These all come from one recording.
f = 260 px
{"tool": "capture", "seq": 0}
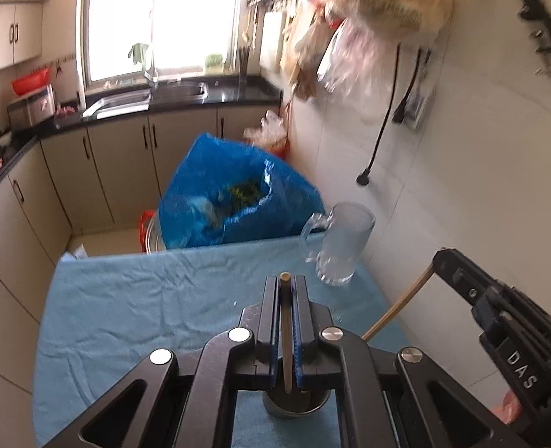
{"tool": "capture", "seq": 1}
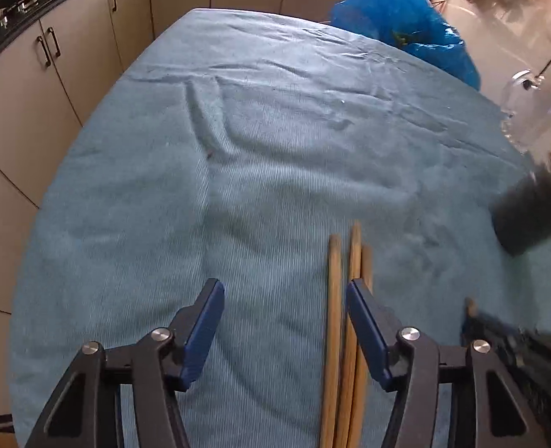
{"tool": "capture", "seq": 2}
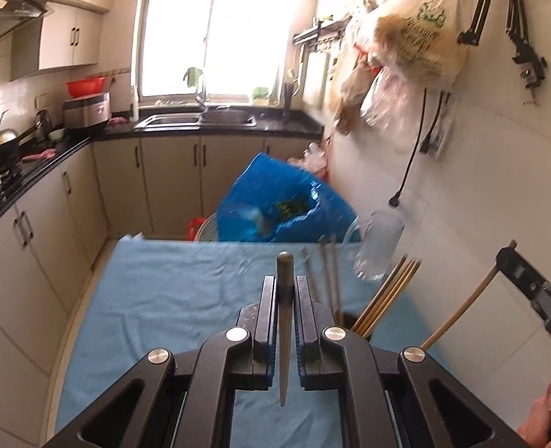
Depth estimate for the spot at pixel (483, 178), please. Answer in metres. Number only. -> 0.419
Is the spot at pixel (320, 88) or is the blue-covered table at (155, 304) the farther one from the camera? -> spot at pixel (320, 88)
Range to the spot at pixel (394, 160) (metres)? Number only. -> 0.768
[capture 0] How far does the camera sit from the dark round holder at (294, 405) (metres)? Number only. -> 0.260
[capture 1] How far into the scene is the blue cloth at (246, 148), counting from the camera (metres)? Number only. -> 0.190
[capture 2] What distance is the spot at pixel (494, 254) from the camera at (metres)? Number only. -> 0.390
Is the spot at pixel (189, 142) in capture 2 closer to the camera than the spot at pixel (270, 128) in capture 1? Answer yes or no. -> No
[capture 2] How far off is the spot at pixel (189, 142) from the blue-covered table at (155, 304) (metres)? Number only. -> 1.141
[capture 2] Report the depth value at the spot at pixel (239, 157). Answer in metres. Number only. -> 1.464
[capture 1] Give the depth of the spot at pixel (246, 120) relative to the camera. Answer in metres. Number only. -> 0.201
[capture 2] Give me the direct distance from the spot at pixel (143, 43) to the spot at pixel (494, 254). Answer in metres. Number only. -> 2.378
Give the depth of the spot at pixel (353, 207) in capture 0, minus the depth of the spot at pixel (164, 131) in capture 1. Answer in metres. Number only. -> 0.268
